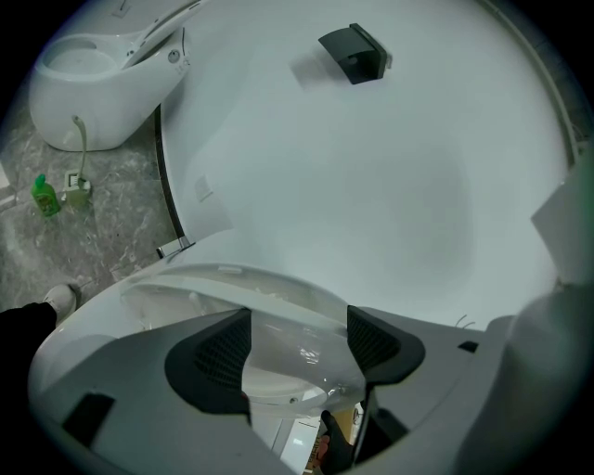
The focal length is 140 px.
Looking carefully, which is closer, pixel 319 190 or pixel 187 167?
pixel 319 190

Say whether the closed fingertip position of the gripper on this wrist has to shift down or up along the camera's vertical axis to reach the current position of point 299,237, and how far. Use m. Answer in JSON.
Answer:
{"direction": "up", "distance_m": 0.057}

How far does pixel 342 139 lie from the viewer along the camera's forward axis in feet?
1.087

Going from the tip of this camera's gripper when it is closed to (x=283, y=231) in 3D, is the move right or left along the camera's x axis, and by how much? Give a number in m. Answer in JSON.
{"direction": "left", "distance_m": 0.056}

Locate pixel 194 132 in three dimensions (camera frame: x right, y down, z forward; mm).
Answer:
(-467, -480, 454)

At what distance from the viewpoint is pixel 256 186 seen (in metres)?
0.443

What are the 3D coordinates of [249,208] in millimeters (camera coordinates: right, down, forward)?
(-172, -106, 472)

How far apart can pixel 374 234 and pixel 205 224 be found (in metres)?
0.659

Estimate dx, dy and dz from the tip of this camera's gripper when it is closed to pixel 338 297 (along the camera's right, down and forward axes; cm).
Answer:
(13.4, 15.5, 35.2)

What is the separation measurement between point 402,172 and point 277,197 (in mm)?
374

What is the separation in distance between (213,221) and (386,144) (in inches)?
26.17

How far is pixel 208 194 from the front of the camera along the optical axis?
51.1 cm

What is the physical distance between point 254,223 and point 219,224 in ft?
0.581

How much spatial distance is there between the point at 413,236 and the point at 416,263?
0.090 meters

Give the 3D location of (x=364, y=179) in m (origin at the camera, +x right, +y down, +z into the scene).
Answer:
(0.181, -0.161, 0.346)

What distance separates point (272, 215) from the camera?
45.4 cm

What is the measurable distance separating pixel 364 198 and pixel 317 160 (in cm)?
16.9

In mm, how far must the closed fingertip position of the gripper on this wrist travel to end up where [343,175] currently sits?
358

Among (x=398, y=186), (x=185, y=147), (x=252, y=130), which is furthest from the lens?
(x=185, y=147)

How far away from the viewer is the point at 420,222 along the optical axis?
0.324 meters

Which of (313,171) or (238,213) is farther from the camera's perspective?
(238,213)

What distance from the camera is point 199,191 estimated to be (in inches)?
20.57

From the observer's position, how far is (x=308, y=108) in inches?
12.85

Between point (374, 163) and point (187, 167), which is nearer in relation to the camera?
point (374, 163)

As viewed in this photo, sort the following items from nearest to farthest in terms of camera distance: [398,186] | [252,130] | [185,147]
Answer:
[398,186] < [252,130] < [185,147]

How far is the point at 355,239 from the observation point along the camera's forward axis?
0.397 m

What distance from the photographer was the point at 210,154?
46.2 cm
